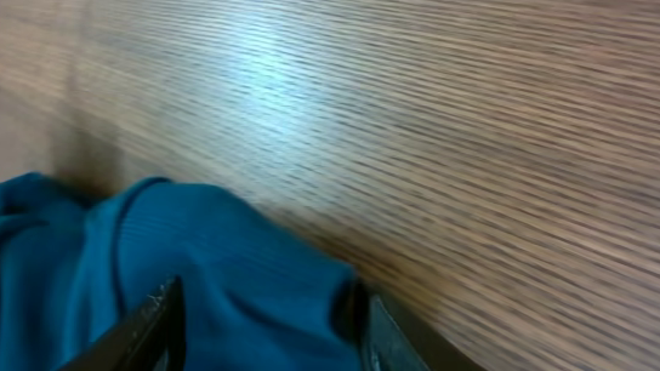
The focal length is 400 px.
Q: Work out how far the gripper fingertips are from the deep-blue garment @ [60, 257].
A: 131 mm
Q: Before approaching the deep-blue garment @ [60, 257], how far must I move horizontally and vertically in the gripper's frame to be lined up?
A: 100 mm to the left, then 47 mm down
